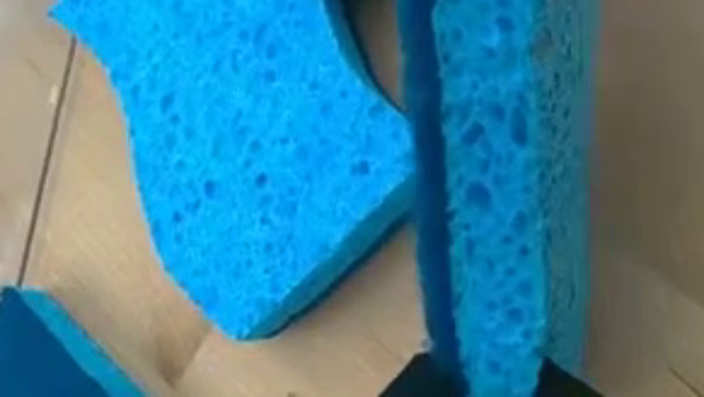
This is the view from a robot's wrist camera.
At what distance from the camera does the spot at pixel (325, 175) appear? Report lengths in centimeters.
16.6
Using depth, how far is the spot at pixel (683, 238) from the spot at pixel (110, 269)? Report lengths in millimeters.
148
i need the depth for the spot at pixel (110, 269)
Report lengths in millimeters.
218
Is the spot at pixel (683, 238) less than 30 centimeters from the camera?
yep
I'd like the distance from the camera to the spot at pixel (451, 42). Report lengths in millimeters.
88
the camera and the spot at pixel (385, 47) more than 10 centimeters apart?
yep
